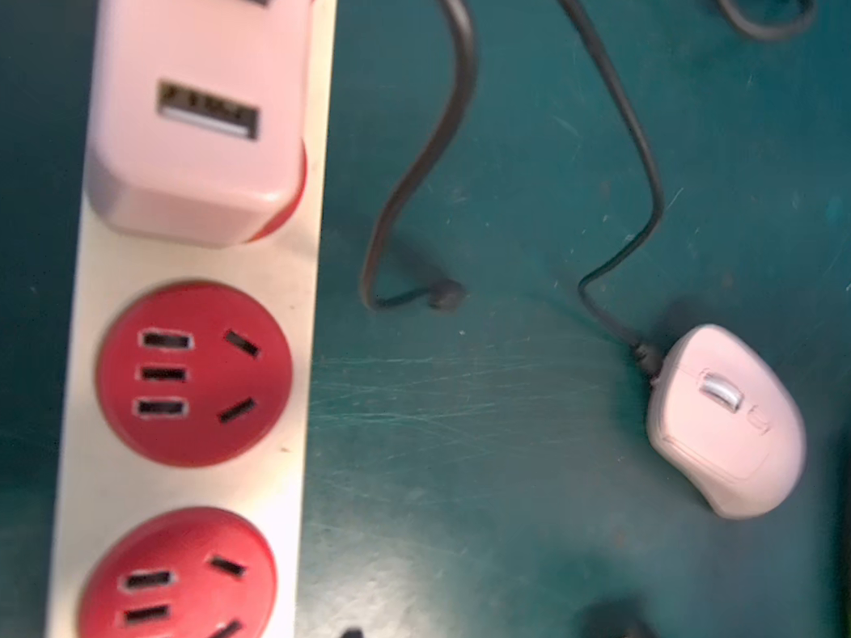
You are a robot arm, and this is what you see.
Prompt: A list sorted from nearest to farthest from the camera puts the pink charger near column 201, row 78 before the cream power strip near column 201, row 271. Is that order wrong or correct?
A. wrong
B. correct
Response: B

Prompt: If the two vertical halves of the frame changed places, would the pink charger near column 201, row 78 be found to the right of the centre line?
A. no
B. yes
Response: B

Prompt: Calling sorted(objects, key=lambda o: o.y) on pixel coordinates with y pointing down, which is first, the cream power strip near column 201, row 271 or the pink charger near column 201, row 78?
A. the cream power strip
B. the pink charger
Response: B

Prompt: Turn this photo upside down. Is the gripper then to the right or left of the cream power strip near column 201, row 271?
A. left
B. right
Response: A

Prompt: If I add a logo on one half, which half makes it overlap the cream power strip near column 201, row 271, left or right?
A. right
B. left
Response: B

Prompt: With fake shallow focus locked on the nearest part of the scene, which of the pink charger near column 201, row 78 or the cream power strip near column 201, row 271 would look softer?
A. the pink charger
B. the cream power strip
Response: B

